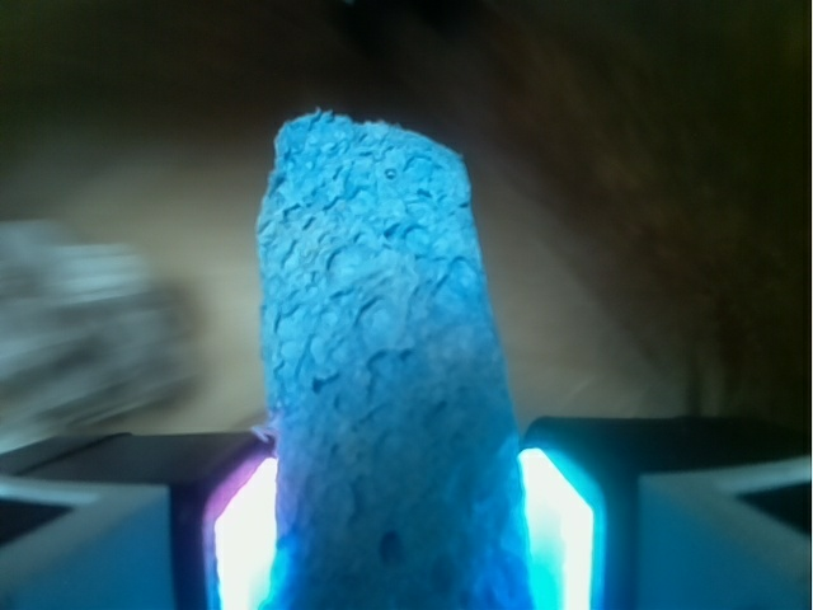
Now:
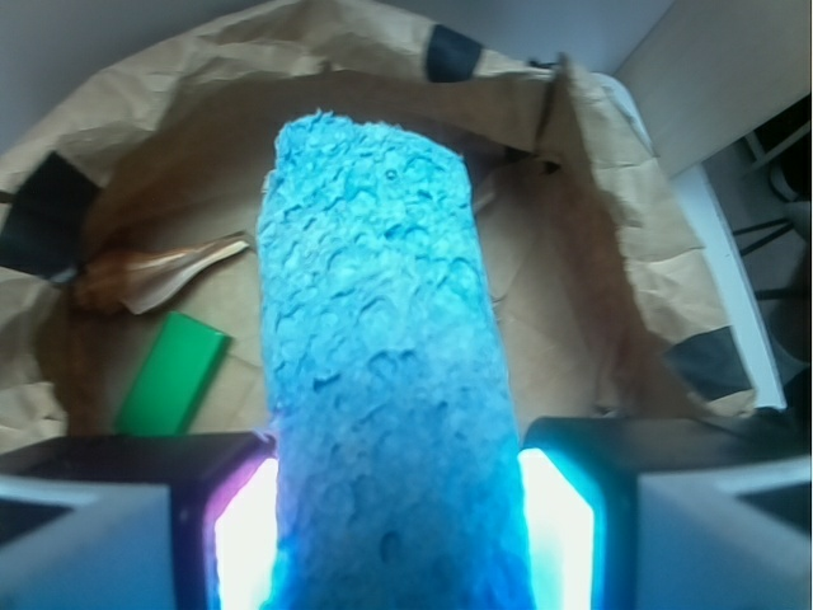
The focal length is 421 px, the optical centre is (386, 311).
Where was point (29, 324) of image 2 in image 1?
out of view
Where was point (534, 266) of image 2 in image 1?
[509, 240]
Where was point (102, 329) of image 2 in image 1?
out of view
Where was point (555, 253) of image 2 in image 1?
[542, 201]
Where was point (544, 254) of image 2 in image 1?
[520, 211]
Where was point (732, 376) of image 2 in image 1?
out of view
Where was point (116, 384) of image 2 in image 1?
out of view
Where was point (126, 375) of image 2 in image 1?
out of view
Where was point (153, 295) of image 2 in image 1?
out of view
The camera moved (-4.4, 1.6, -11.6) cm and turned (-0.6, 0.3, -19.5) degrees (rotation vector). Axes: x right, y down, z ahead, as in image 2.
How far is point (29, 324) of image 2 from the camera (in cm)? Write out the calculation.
Same point in image 1: out of view, so can't triangulate
Depth ≈ 12.4 cm
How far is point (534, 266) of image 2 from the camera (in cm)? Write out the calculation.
Same point in image 1: (509, 240)
Lens distortion: small
With the camera's turn undone = (509, 240) rotated by (0.6, -0.3, 19.5) degrees = (524, 280)
Disparity in y = 280 − 266 = 14 px
Pixels from centre = 280 − 311 = -31 px
Depth = (focal length × move down − pixels from centre × move ahead) ÷ disparity = (421 × 1.6 − (-31) × (-11.6)) ÷ 14 = (673.6 − 359.6) ÷ 14 = 314 ÷ 14 = 22.4 cm
